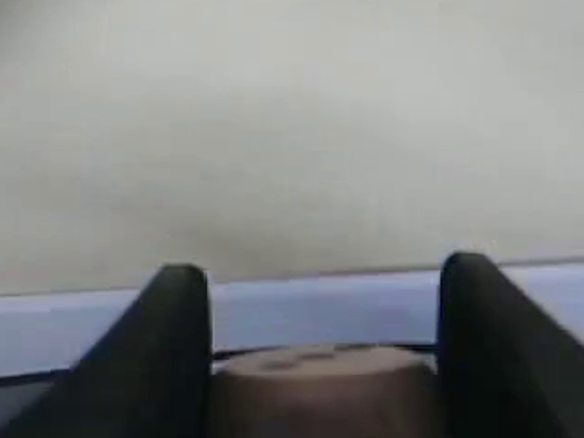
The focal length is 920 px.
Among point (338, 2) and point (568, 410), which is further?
point (338, 2)

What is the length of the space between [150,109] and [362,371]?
11.3 cm

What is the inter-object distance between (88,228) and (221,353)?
40mm

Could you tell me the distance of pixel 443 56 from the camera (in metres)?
0.207

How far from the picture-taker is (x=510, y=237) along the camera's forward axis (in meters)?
0.211

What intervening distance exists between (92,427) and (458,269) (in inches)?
2.01

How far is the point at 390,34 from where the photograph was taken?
206mm

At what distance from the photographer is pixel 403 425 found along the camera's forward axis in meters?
0.105

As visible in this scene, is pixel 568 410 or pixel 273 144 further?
pixel 273 144

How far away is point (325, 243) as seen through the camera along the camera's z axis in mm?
209

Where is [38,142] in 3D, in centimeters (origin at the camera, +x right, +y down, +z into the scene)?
(-5.7, -1.7, 20.4)

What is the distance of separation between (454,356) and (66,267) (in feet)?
0.389

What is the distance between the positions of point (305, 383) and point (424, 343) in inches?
4.33

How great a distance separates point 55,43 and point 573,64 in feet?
0.386

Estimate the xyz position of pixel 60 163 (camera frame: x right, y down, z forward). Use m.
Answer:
(-0.052, -0.013, 0.205)

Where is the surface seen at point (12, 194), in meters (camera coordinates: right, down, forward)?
(-0.062, -0.005, 0.205)

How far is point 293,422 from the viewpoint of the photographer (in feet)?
0.337

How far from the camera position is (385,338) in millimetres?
210

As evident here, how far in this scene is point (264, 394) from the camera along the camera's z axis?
10.4cm

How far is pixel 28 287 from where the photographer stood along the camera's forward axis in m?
0.207

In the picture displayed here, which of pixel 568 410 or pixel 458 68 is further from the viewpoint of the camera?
pixel 458 68
